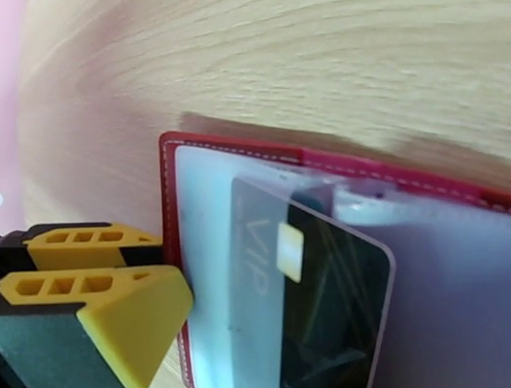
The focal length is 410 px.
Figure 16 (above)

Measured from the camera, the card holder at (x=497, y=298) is 5.8 centimeters away.
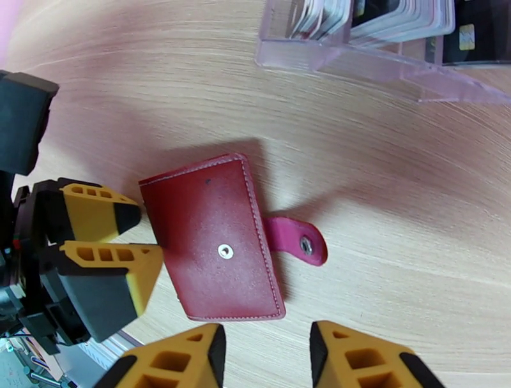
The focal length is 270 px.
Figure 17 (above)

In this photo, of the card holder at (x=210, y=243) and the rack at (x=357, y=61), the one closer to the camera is the rack.
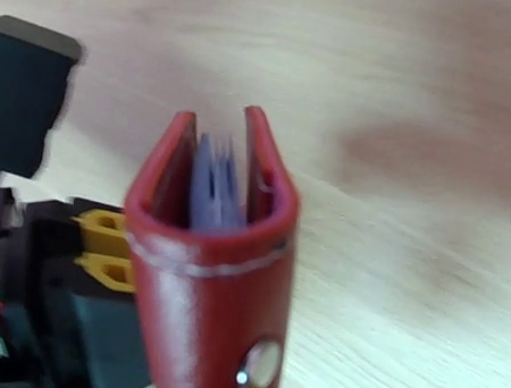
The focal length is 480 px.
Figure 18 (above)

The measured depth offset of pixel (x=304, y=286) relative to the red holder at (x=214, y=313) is 15.7 centimeters.
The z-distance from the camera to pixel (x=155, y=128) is 25.6 centimeters.
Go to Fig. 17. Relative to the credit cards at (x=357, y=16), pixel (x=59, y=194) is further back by 6.5 centimeters.
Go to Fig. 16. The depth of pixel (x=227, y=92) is 11.5 centimeters.
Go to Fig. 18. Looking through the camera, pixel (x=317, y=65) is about 18.8 centimeters away.
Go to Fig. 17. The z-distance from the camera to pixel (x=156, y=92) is 15.9 centimeters.
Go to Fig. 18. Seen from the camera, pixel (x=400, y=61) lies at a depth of 16.5 centimeters.
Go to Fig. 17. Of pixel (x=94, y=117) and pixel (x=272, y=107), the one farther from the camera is pixel (x=94, y=117).
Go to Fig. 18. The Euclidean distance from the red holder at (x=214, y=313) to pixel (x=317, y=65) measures 15.9 centimeters.
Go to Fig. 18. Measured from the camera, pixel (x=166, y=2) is 24.4 centimeters away.
